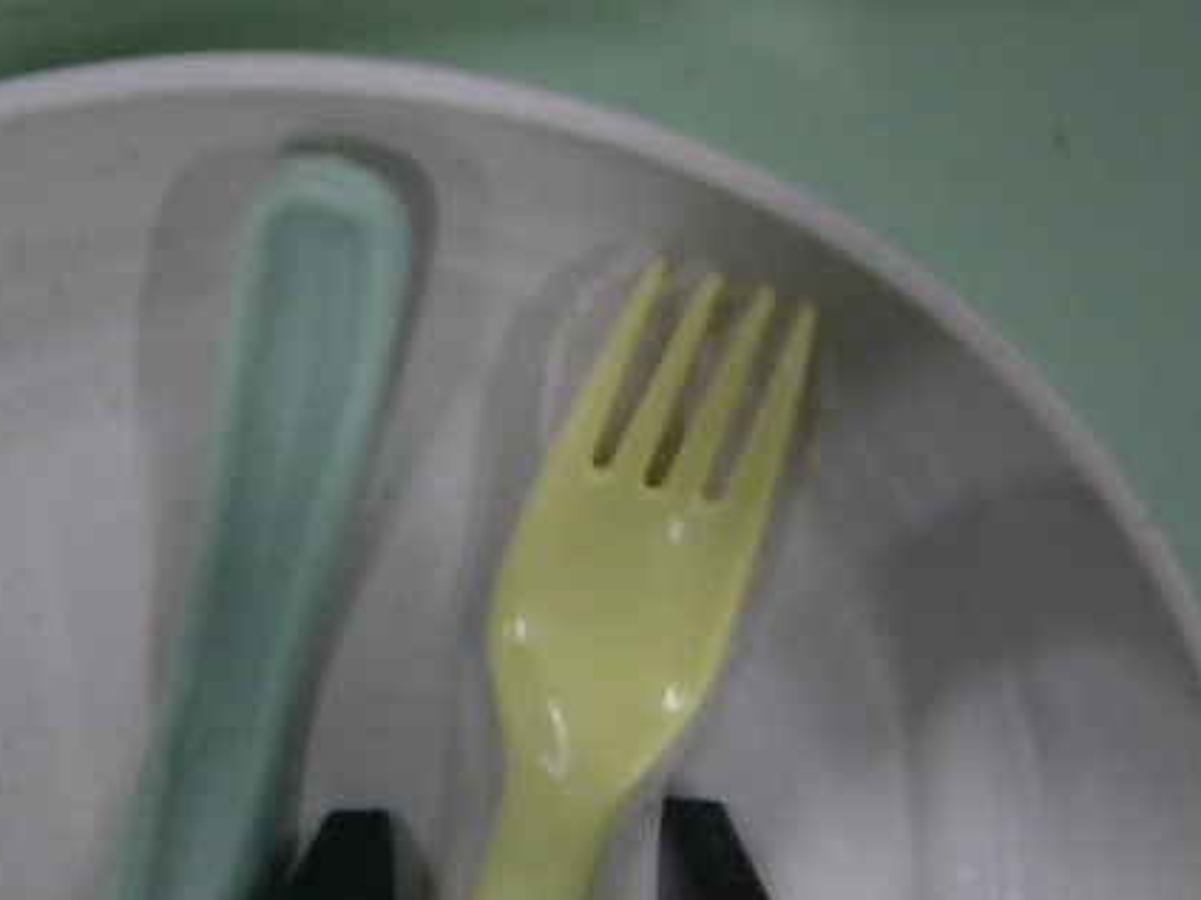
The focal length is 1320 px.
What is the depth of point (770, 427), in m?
0.131
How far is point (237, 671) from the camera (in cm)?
14.2
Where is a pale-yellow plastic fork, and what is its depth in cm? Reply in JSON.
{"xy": [628, 557], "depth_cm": 13.4}
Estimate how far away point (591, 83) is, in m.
0.137
